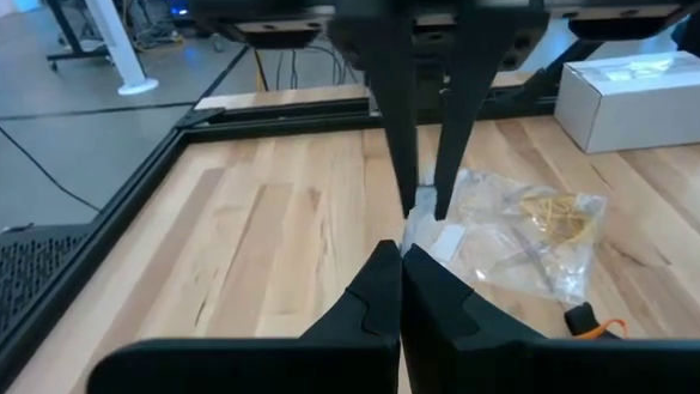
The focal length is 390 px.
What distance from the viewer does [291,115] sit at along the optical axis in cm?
61.4

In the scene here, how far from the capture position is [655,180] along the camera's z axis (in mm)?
409

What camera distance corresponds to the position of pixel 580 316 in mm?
271

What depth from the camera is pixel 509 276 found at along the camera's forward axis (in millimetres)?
331

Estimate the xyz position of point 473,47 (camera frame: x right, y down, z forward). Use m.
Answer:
(0.042, -0.052, 0.131)

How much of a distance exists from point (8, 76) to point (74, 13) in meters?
0.870

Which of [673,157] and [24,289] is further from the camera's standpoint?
[24,289]

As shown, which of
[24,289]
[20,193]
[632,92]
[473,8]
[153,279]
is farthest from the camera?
[20,193]

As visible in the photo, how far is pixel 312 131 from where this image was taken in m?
0.581

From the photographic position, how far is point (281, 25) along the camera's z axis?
0.530 ft

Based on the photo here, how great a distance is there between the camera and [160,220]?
452 millimetres

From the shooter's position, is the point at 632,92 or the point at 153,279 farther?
the point at 632,92

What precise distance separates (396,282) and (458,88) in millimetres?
88

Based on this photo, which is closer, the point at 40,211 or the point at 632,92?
the point at 632,92

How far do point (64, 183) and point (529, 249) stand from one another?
7.586 feet

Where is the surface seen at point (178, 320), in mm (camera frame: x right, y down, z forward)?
(-146, 105, 337)

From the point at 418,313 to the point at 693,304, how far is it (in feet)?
1.091

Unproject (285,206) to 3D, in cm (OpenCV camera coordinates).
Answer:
(-7.3, 1.1, 44.8)

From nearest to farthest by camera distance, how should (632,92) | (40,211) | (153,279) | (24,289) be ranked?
1. (153,279)
2. (632,92)
3. (24,289)
4. (40,211)

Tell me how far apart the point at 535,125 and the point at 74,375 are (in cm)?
57.3

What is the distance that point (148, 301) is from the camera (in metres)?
0.357

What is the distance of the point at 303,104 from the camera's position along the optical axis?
0.627m

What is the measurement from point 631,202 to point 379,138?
12.19 inches
